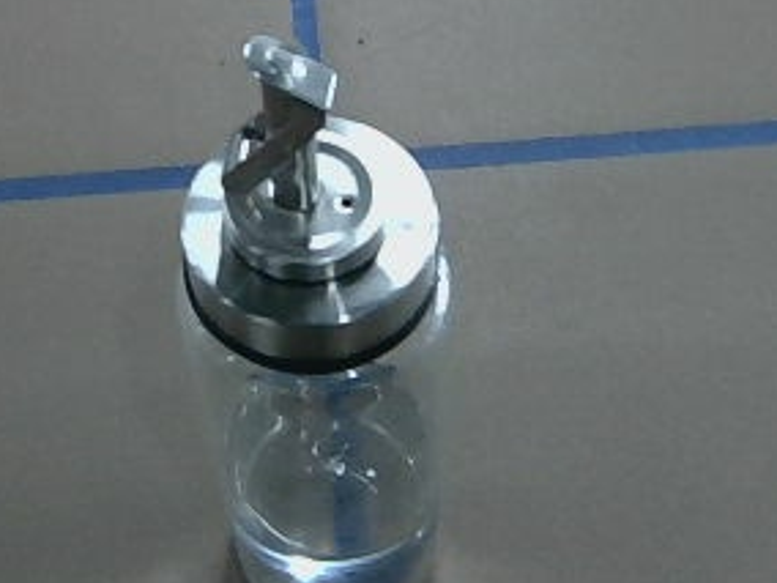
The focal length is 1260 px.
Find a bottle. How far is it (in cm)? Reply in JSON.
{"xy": [310, 228], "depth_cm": 24.1}
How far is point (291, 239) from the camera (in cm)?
24.0
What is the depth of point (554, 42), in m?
0.487
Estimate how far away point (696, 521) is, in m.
0.374
